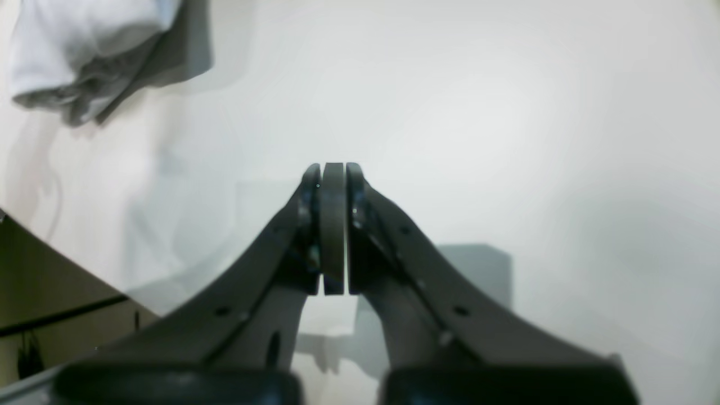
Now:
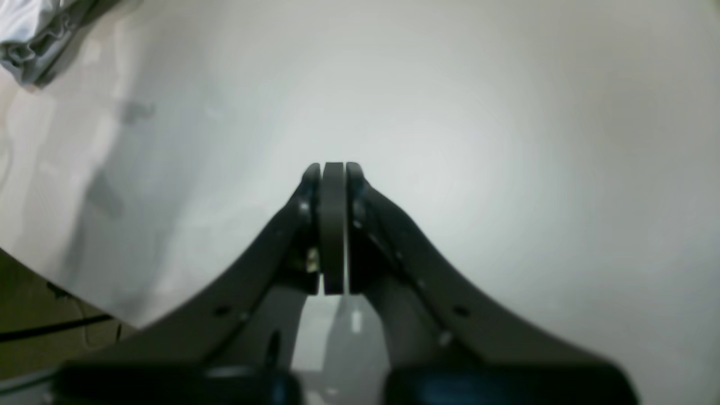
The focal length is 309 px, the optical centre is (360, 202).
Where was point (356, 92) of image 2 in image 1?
out of view
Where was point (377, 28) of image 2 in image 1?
out of view
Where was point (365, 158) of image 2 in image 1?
[375, 91]
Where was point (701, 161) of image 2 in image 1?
out of view
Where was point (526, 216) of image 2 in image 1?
[644, 155]
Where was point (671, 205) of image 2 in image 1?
out of view
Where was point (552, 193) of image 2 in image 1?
[698, 110]
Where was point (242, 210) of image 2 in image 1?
[234, 179]
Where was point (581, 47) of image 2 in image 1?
out of view
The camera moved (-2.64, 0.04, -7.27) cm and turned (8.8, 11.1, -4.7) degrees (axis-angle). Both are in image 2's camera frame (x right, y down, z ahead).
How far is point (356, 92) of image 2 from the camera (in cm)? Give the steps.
Match in image 1: out of view, so can't triangulate
Estimated depth ≈ 26.2 cm
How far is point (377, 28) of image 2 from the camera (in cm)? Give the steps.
Match in image 1: out of view, so can't triangulate
Estimated depth ≈ 26.4 cm
